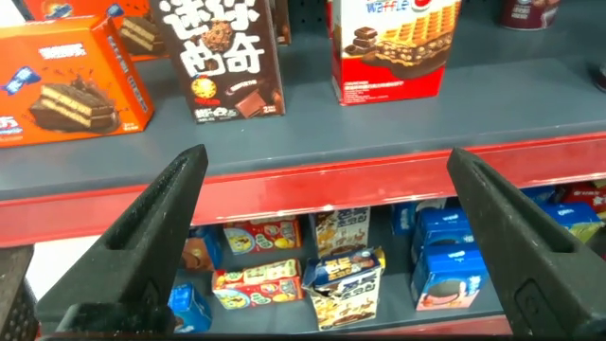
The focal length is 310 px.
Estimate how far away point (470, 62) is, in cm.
36.0
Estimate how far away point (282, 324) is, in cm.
56.5
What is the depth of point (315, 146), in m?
0.27
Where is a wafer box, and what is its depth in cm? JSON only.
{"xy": [393, 47], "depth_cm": 27.2}
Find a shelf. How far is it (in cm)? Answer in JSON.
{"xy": [312, 133], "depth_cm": 28.4}
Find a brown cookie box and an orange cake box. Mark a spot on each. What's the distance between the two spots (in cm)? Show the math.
Brown cookie box: at (222, 57), depth ≈ 26.3 cm
Orange cake box: at (70, 80), depth ≈ 26.8 cm
Offset in the image plane ≈ 13.6 cm
Depth offset = 26.8 - 26.3 = 0.5 cm
Straight-line distance = √(offset in the image plane² + depth offset²) = √(13.6² + 0.5²) = 13.6 cm
